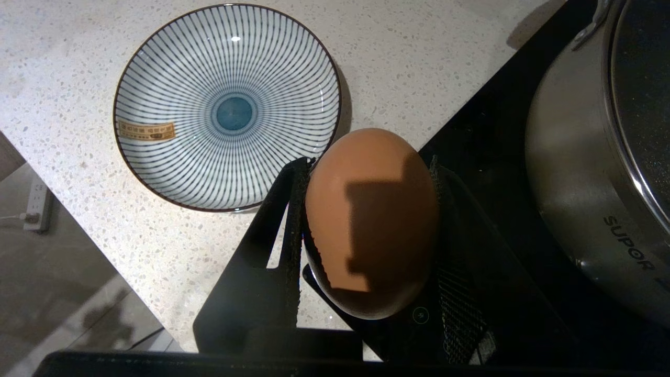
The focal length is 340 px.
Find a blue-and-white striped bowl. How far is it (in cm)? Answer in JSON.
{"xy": [226, 102], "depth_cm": 28.7}
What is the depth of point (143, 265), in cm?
26.2
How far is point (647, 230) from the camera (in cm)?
15.4
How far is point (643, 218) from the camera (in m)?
0.154
